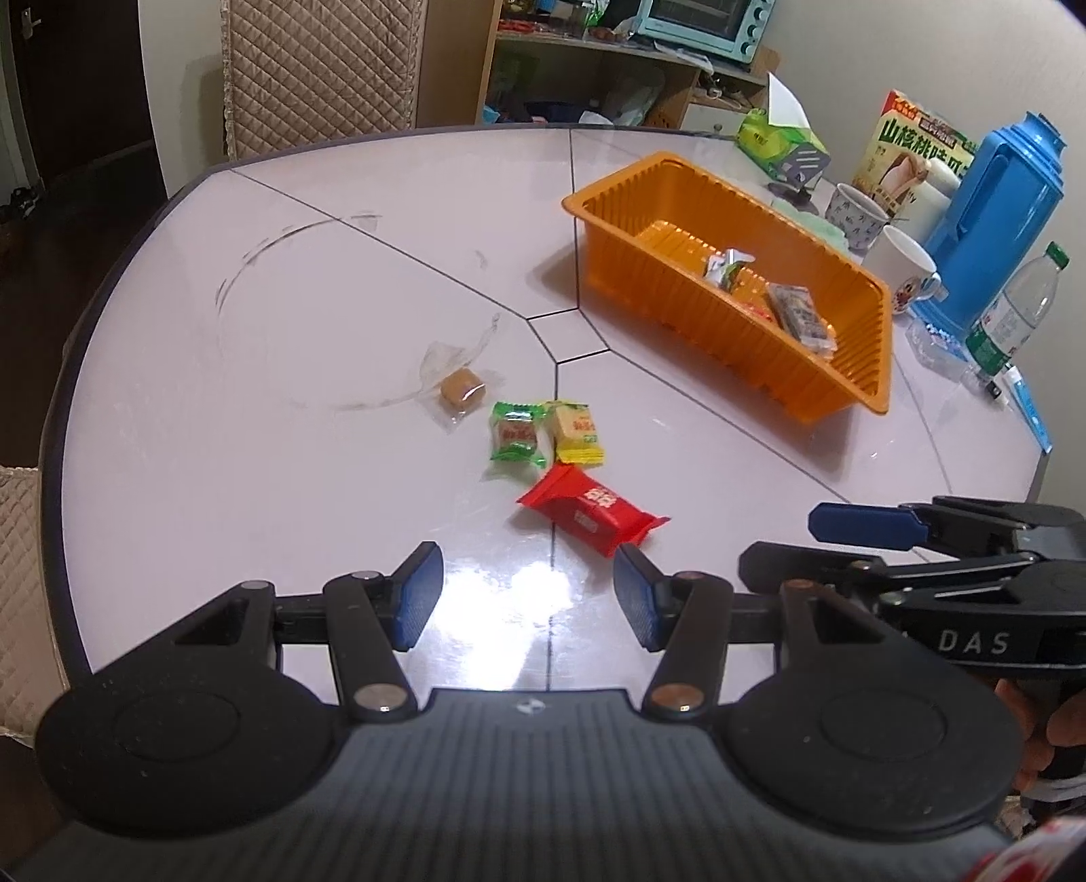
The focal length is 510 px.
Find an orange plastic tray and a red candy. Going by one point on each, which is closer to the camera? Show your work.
Orange plastic tray: at (653, 218), depth ≈ 47.4 cm
Red candy: at (578, 503), depth ≈ 24.8 cm
Comparison: 24.8 < 47.4
Closer: red candy
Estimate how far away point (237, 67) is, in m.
0.705
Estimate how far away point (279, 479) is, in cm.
25.5
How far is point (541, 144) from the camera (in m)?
0.554
